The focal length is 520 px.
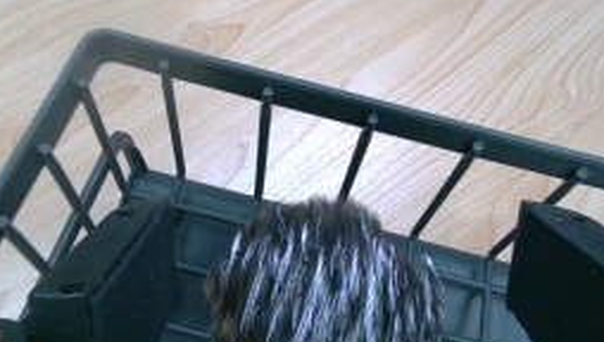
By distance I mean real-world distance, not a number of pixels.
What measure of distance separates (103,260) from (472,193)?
20.0 centimetres

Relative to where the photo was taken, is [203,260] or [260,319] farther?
[203,260]

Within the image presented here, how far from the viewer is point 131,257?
7.8 centimetres

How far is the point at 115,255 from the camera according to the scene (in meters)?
0.076

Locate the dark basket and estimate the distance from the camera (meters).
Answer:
[405,124], 0.130 meters

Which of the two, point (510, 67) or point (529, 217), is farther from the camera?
point (510, 67)

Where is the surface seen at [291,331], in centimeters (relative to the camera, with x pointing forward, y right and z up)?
(10.7, -0.2, -3.4)

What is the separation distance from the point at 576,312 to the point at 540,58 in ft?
0.814

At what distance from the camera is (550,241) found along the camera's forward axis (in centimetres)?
8.8

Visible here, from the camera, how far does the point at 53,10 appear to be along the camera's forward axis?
272 mm

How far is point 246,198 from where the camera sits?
185mm

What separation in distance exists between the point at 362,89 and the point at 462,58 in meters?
0.063

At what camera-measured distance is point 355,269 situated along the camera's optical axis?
0.111 metres

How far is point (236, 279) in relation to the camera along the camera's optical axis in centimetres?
11.6

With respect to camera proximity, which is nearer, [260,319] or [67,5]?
[260,319]

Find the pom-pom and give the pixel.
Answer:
[326, 319]

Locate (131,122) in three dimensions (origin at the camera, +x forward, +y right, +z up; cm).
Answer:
(24.1, -7.9, 2.2)

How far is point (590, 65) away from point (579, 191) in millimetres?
89

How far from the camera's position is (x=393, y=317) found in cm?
11.0
